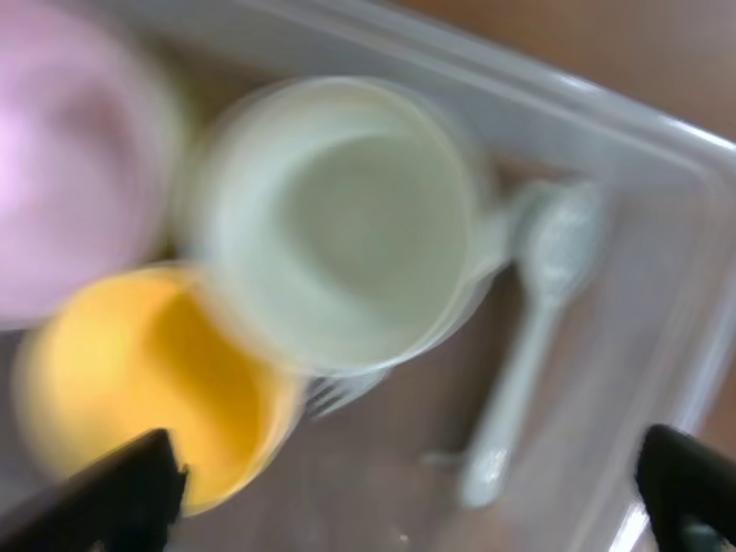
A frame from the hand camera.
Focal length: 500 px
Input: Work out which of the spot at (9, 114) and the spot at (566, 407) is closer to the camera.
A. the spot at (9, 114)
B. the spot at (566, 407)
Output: A
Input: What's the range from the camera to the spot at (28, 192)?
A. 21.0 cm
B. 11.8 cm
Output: A
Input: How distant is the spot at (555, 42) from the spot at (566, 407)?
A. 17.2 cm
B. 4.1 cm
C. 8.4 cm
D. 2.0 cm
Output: A
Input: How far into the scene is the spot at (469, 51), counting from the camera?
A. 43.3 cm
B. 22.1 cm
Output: B
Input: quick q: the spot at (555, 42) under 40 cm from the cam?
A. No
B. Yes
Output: B
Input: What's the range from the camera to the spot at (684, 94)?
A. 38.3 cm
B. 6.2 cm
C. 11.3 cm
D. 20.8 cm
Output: D
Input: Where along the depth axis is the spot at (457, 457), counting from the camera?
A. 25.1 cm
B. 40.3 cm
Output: A
